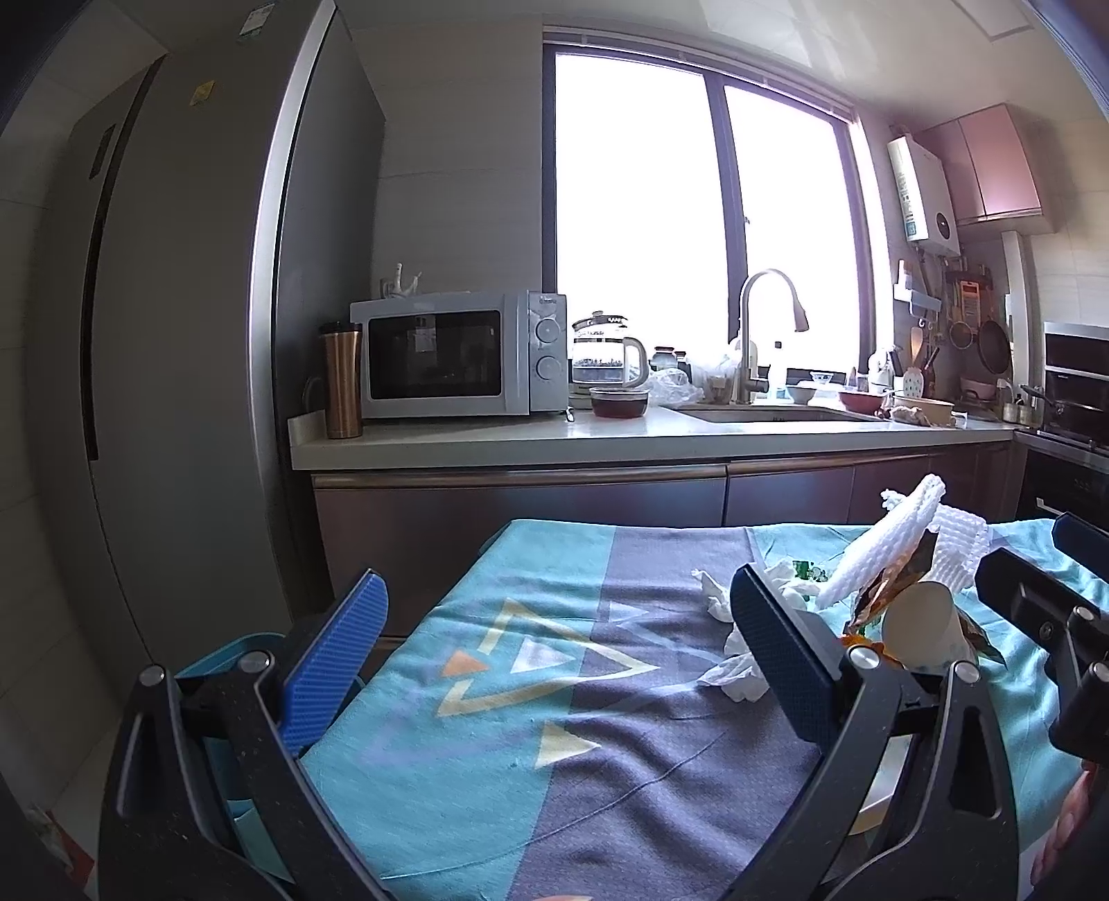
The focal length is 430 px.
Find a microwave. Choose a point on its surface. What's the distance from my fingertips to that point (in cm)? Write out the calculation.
Where the fingertips would meet: pixel (557, 560), depth ≈ 13.1 cm
Microwave: pixel (464, 351), depth ≈ 80.1 cm
Forward = object depth − fingertip depth = 80.1 − 13.1 = 67.0 cm
Right of the fingertips ≈ -18.1 cm
Down from the fingertips ≈ -22.5 cm
Total distance = √(forward² + right² + down²) = √(67.0² + (-18.1)² + (-22.5)²) = 73.0 cm
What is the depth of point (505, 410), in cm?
81.4
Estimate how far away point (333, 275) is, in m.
0.79
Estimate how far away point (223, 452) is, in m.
0.51
